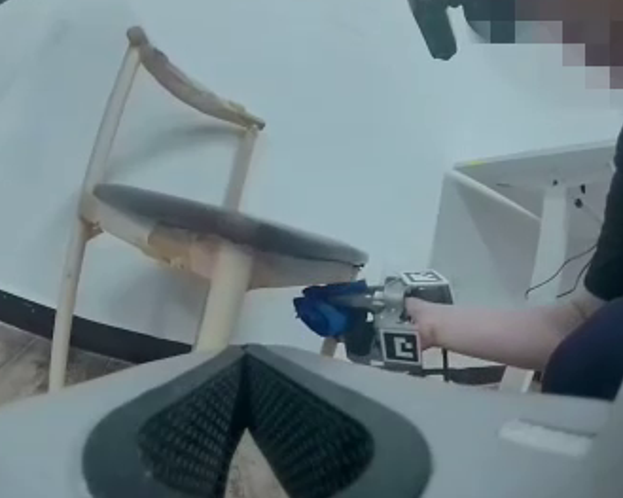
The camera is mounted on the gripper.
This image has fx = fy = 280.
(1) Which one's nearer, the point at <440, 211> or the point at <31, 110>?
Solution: point at <31, 110>
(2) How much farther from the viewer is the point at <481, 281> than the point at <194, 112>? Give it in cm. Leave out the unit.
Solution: 48.6
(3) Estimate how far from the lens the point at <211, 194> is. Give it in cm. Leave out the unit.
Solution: 65.0
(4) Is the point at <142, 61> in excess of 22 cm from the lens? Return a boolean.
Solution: true
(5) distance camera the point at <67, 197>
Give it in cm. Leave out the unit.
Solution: 50.5
